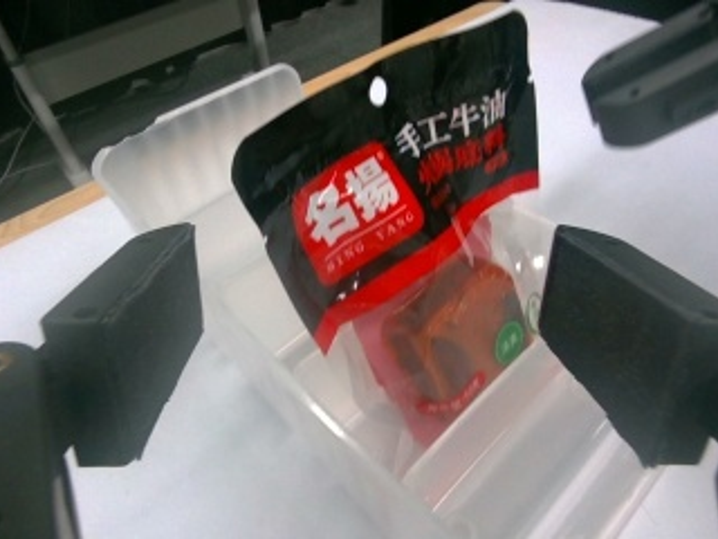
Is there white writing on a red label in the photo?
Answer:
Yes, there is white writing on a red label.
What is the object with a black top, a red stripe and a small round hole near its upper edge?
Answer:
It is a packaged food packet with a transparent lower section.
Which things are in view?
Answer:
A food packet, a clear plastic container, a white tabletop and dark gripper parts.
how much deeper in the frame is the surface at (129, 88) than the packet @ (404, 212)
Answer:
1765 millimeters
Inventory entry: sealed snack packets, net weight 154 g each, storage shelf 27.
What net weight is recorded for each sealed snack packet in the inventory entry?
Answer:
The recorded net weight is 154 g each.
